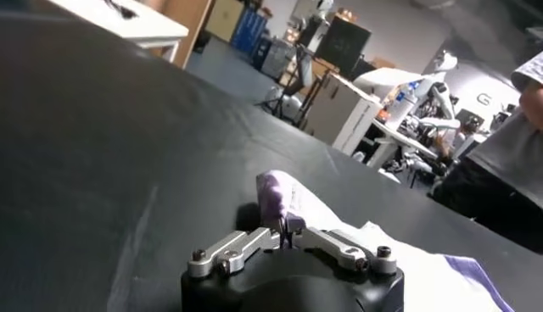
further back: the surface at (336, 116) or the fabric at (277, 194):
surface at (336, 116)
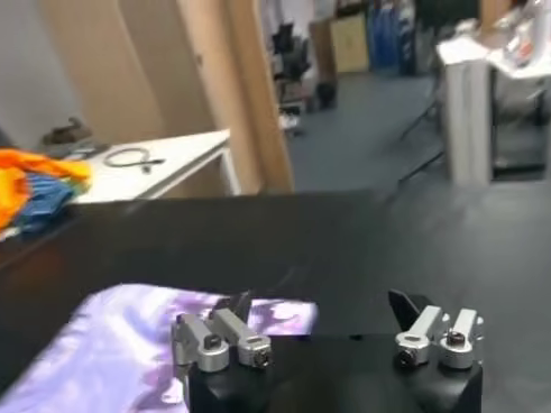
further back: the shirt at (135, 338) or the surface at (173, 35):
surface at (173, 35)
